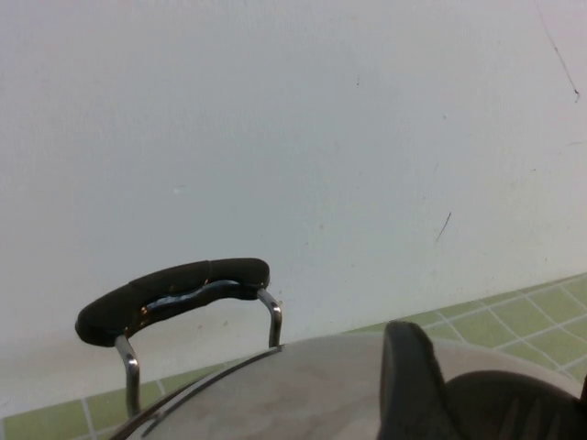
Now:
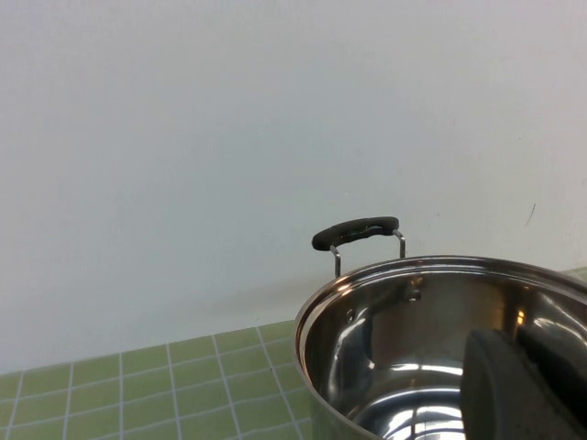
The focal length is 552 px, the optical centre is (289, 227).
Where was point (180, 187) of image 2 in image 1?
out of view
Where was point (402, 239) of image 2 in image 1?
[275, 312]
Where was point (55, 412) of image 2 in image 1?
out of view
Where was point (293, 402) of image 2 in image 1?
out of view
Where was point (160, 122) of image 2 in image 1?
out of view
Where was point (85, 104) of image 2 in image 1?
out of view
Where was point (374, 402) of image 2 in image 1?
out of view
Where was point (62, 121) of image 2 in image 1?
out of view
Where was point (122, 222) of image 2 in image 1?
out of view
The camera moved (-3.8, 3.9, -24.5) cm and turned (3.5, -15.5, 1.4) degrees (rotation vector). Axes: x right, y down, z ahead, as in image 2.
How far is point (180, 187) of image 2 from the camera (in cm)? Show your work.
In image 1: out of view, so can't triangulate
Depth by eye ≈ 53.4 cm
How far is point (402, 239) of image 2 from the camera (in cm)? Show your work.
In image 1: (275, 312)
Lens distortion: small
With the camera's turn undone = (275, 312) rotated by (-3.5, 15.5, -1.4) degrees = (431, 349)
Parallax in y = 349 − 239 = 110 px
Pixels from centre = 349 − 227 = 122 px
Depth = (focal length × move down − pixels from centre × move ahead) / parallax = (552 × 3.9 − 122 × (-24.5)) / 110 = (2152.8 − (-2989)) / 110 = 5141.8 / 110 = 46.7 cm
